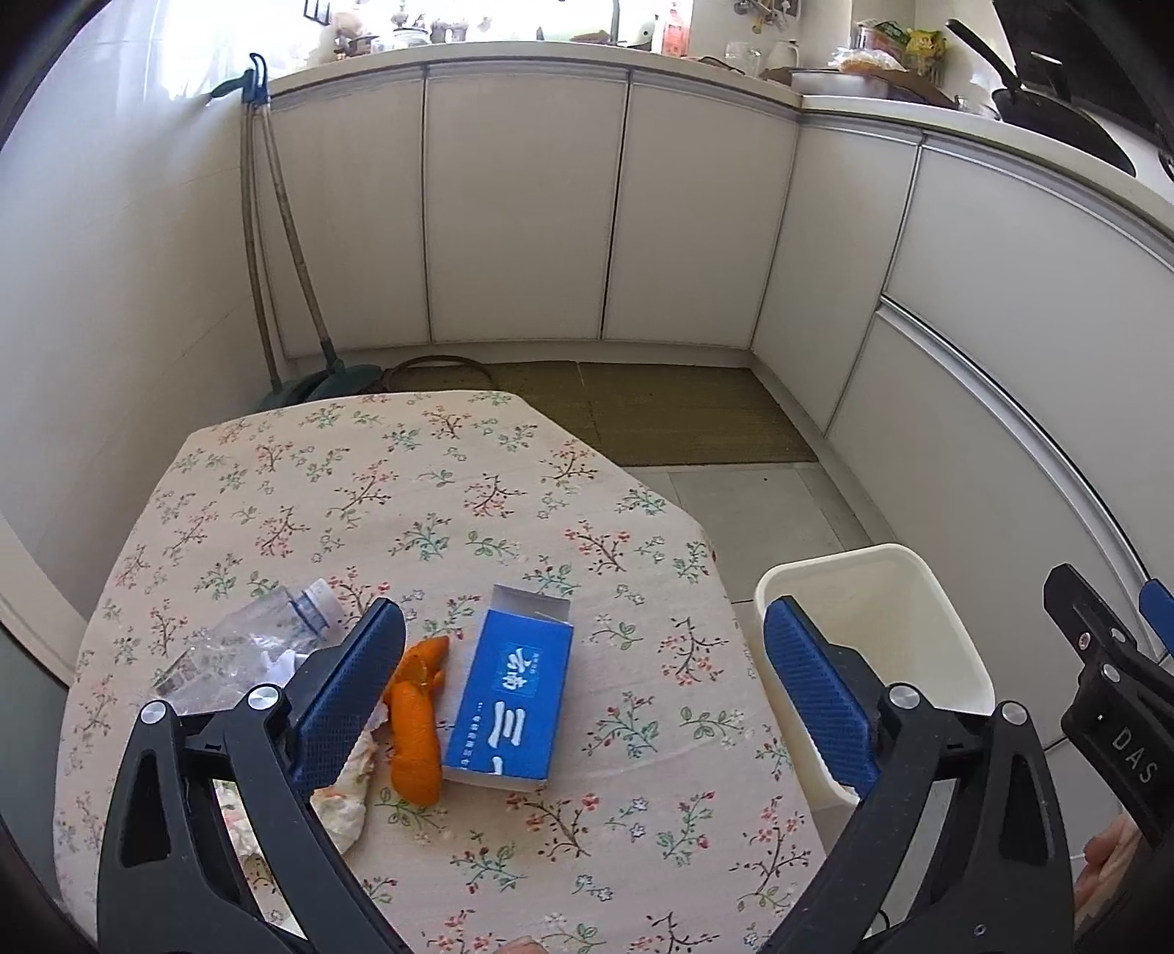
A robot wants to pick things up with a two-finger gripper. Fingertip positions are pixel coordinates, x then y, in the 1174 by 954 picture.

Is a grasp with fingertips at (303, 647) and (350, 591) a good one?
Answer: Yes

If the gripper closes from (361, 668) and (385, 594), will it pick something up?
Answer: No

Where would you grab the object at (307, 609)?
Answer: [[292, 649], [359, 588]]

